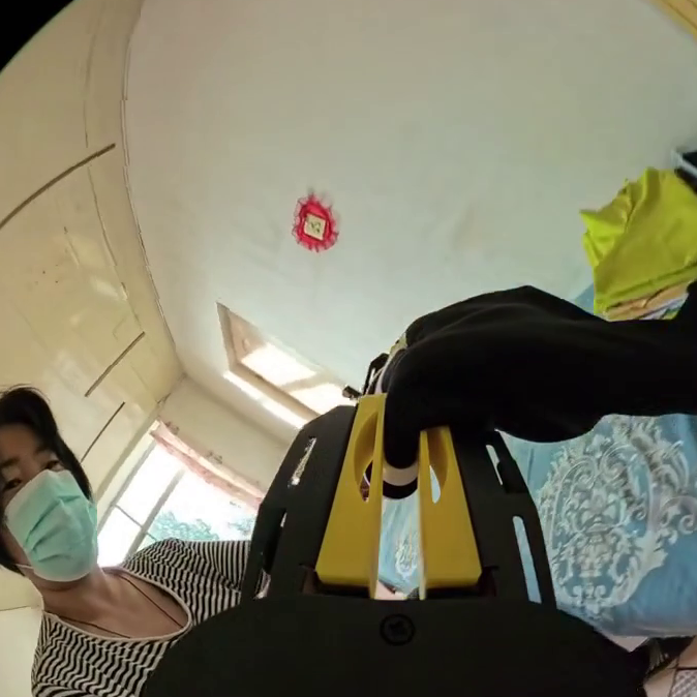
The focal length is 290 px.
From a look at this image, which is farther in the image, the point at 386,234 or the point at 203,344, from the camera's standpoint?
the point at 203,344

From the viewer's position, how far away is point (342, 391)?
2765 mm

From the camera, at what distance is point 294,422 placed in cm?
401.4

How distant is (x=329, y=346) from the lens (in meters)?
2.455

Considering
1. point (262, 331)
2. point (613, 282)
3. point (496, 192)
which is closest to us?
point (613, 282)

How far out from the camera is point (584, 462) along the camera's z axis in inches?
22.92

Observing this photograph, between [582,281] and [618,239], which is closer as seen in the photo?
[618,239]

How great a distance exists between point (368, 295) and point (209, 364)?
321.8 cm

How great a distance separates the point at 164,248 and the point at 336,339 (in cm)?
210.7

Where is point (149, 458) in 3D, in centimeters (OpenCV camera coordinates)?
(-367.2, 174.6, 437.7)

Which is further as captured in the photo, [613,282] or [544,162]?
[544,162]

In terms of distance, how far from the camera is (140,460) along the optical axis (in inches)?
169.21

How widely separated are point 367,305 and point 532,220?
3.680 feet

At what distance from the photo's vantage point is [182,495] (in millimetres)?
4169

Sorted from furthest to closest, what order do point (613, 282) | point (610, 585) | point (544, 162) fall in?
point (544, 162), point (613, 282), point (610, 585)

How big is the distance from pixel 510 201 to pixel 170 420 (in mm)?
5534

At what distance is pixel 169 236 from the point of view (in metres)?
2.498

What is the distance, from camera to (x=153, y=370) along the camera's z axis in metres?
4.208

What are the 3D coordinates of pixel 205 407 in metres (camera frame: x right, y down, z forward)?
(-2.588, 0.950, 4.853)

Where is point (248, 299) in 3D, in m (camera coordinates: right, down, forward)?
(-0.889, -0.451, 2.554)

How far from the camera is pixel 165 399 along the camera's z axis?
4.777m

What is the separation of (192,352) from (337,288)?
322.5 cm

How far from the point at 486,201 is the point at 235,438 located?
4.861 meters
